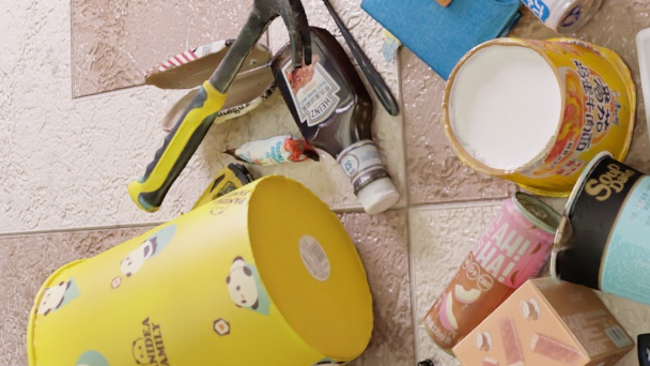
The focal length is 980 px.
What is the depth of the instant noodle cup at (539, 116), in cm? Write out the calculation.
Opposite edges: (442, 117), (635, 116)
True span ≈ 15.8 cm
Apparent span = √((635 - 442)² + (117 - 116)²) = 193 px
Depth = focal length · true span / apparent span = 980 · 15.8 / 193 = 80.2 cm
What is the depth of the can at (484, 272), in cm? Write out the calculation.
Opposite edges: (546, 202), (444, 349)
True span ≈ 15.3 cm
Apparent span = √((546 - 444)² + (349 - 202)²) = 179 px
Depth = focal length · true span / apparent span = 980 · 15.3 / 179 = 83.8 cm
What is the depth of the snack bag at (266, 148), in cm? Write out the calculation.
Opposite edges: (226, 154), (311, 146)
True span ≈ 8.8 cm
Apparent span = √((311 - 226)² + (154 - 146)²) = 85 px
Depth = focal length · true span / apparent span = 980 · 8.8 / 85 = 101.5 cm
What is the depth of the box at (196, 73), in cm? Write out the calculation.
Opposite edges: (149, 84), (267, 47)
True span ≈ 13.2 cm
Apparent span = √((267 - 149)² + (84 - 47)²) = 124 px
Depth = focal length · true span / apparent span = 980 · 13.2 / 124 = 104.3 cm
